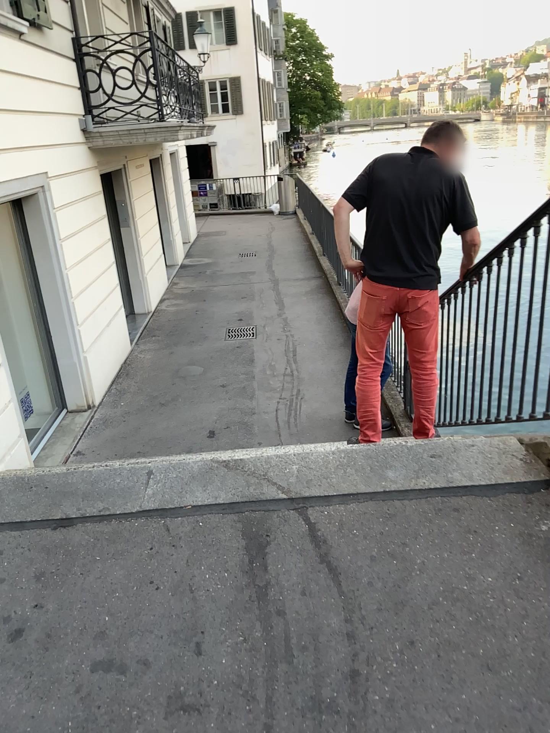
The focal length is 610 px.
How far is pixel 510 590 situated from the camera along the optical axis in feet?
5.80

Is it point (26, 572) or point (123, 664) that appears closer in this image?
point (123, 664)

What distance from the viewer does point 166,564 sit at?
6.47ft

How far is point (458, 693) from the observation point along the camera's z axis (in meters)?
1.49

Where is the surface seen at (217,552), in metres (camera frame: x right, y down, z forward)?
(-0.19, 0.62, 2.01)

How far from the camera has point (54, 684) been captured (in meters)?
1.59

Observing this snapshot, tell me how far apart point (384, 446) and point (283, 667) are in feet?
3.52

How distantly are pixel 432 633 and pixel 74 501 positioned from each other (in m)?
1.38

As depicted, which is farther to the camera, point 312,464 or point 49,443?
point 49,443

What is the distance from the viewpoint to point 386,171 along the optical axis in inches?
118

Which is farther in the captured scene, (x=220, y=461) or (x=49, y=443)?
(x=49, y=443)

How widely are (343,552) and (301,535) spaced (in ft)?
0.55

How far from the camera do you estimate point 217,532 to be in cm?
210

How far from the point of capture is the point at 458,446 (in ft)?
8.07

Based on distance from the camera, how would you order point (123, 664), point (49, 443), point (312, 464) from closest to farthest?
point (123, 664)
point (312, 464)
point (49, 443)

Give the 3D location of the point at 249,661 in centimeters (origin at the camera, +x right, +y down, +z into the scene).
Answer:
(-7, 78, 160)

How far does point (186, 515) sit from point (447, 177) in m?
1.99

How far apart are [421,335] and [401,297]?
0.75ft

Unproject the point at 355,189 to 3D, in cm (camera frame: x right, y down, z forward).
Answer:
(40, -88, 306)

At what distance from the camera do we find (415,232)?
297cm

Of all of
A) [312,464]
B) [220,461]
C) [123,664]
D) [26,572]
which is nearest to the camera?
[123,664]

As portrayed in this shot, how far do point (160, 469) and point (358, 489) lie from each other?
821 millimetres

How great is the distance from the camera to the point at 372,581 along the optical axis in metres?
1.84
